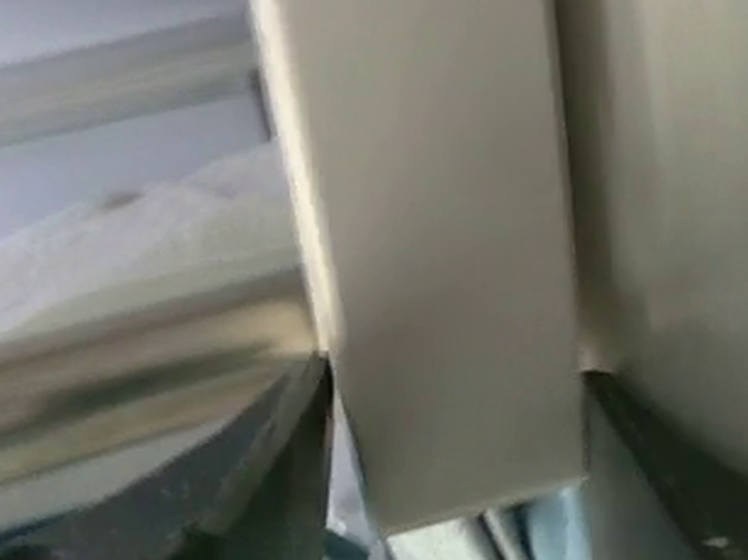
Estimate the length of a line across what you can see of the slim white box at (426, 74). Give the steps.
Actual size ≈ 3.5 cm
Opposite edges: (274, 104), (554, 50)
Apparent size = √((554 − 274)² + (104 − 50)²) = 285 px
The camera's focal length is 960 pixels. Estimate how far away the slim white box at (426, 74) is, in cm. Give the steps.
Distance from the camera = focal length × actual size ÷ apparent size = 960 × 3.5 ÷ 285 = 11.8 cm
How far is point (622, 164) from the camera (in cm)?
12.4
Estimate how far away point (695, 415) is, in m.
0.124
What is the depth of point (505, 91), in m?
0.118
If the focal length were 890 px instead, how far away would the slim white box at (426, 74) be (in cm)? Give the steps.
Distance from the camera = focal length × actual size ÷ apparent size = 890 × 3.5 ÷ 285 = 10.9 cm
